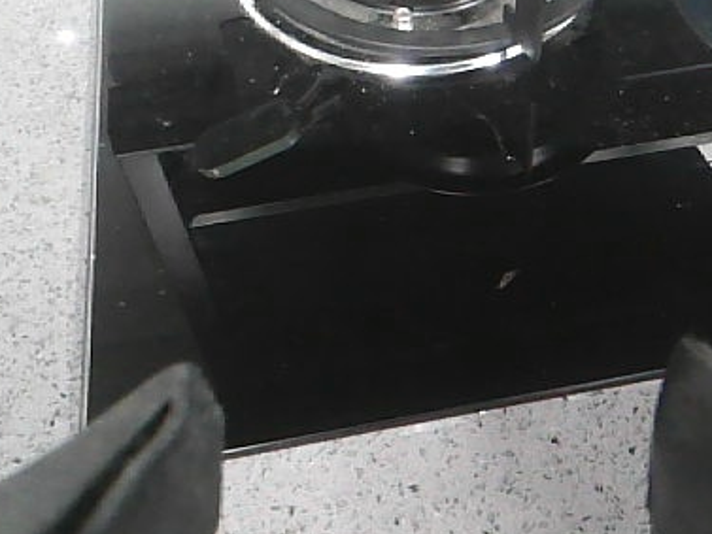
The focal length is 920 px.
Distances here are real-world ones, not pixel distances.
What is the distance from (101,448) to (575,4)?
13.76 inches

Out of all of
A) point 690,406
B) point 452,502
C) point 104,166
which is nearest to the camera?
point 690,406

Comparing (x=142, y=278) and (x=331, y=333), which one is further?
(x=142, y=278)

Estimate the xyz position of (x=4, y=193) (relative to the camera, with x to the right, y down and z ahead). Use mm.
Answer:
(-135, -29, 377)

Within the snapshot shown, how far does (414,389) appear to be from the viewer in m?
0.31

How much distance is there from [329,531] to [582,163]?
0.17 meters

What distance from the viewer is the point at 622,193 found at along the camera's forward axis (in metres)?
0.34

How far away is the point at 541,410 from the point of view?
300 millimetres

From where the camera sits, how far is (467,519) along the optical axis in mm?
283

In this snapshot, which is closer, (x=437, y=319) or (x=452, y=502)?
(x=452, y=502)

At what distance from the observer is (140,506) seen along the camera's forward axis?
0.09 metres

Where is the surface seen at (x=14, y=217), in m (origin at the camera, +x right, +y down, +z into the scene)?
(-0.129, -0.019, 0.370)

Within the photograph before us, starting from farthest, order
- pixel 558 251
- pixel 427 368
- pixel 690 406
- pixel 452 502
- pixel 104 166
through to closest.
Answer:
pixel 104 166
pixel 558 251
pixel 427 368
pixel 452 502
pixel 690 406

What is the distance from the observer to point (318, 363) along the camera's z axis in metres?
0.32

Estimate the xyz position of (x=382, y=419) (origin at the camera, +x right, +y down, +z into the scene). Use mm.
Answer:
(9, 49, 302)

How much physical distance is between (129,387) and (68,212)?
86mm

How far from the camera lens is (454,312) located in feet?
1.05

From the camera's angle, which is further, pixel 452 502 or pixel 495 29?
pixel 495 29

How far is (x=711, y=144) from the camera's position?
0.35m

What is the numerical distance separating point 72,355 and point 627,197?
20.7 centimetres

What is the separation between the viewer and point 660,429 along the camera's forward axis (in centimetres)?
11.3

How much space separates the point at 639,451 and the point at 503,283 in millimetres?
74

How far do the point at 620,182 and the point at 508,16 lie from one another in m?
0.09
